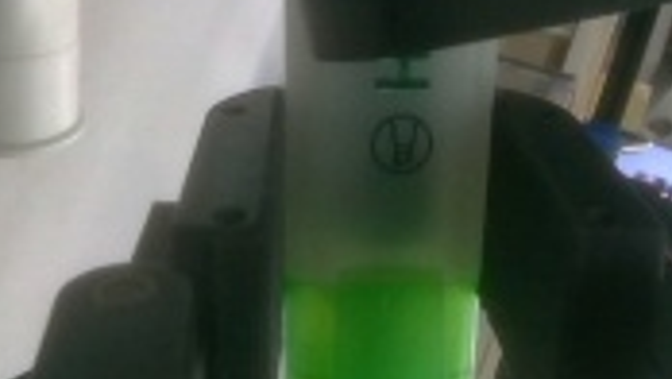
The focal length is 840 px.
how far away is the marker seen at [388, 218] from the camera in this shot
A: 2.3 in B: 1.1 in C: 1.6 in D: 3.2 in

D

Distance of the spot at pixel [442, 369] from the lens?
A: 3.4 in B: 1.3 in C: 2.1 in

A

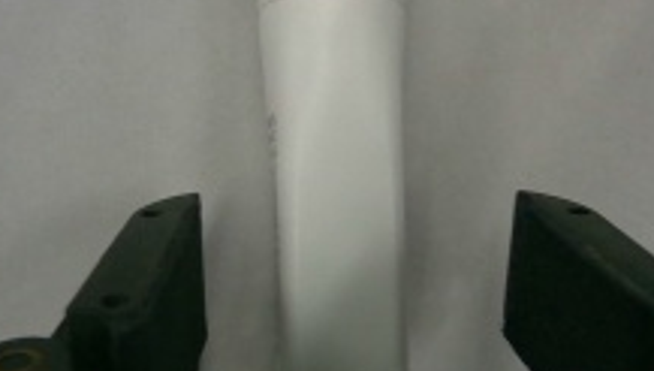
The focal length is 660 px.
how far away is the spot at pixel [565, 263] from the camera in this shot
A: 6.8 in B: 14.0 in C: 3.3 in D: 28.9 in

C

Distance of the spot at pixel [167, 354] from the lens?
A: 1.1 in B: 4.6 in C: 1.7 in D: 2.8 in

D

